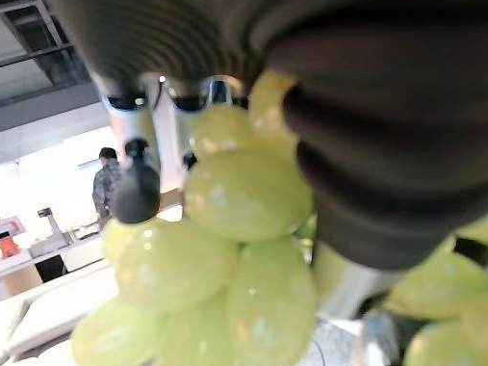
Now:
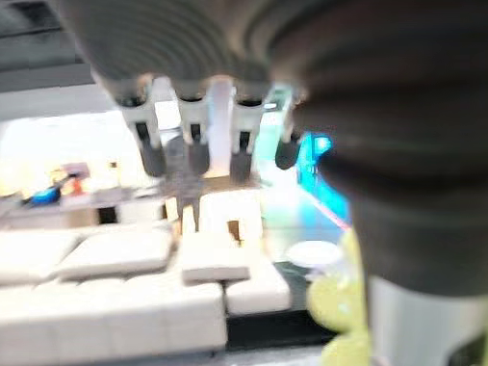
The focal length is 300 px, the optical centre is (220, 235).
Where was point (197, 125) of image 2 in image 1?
moved
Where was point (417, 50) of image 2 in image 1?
on the gripper
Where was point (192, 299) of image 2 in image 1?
hidden
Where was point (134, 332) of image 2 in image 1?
out of view
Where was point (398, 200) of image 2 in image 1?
on the gripper
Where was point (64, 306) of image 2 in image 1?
out of view
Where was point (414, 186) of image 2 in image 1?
on the gripper
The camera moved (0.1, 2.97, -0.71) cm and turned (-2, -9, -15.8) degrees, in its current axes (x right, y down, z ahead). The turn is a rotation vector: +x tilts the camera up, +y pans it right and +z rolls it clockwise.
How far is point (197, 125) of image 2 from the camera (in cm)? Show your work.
In image 1: it moved, so can't triangulate
Depth ≈ 13.1 cm
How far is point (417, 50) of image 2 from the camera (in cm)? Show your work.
In image 1: it moves with the camera, so can't triangulate
Depth ≈ 3.6 cm
